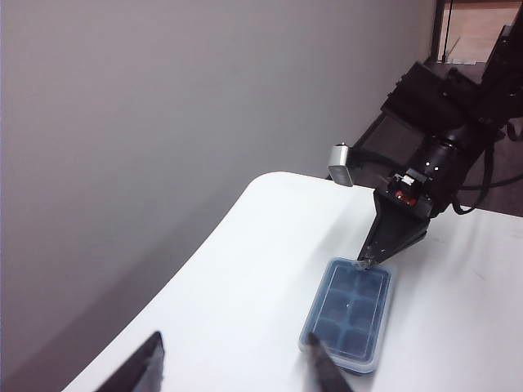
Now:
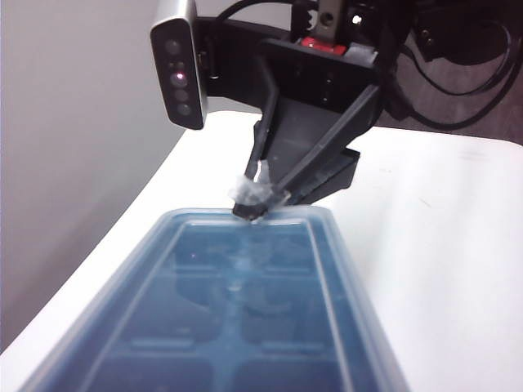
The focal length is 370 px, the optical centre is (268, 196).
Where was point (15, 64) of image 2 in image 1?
[106, 113]
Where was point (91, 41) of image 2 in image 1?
[169, 99]
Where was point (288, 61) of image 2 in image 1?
moved
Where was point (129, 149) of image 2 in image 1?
[184, 195]
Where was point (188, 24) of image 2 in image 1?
moved
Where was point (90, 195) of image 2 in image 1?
[145, 234]
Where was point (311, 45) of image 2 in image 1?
moved
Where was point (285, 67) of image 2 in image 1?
moved
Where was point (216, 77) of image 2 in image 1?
moved
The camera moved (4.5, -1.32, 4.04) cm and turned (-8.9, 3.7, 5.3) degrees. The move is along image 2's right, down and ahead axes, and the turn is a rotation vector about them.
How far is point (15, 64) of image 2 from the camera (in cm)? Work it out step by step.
Match in image 1: (106, 113)
Lens distortion: small
With the camera's turn undone = (106, 113) rotated by (8.9, -3.7, -5.3) degrees = (58, 64)
Shift in x = 58 - 15 = 43 px
Pixels from centre = 58 - 268 = -210 px
Depth = (focal length × move right - pixels from centre × move ahead) / shift = (370 × 4.5 - (-210) × 4.04) / 43 = (1665 - (-848.4)) / 43 = 2513.4 / 43 = 58.5 cm
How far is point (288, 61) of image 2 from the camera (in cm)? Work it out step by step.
Match in image 1: it moved, so can't triangulate
Depth by eye ≈ 17.7 cm
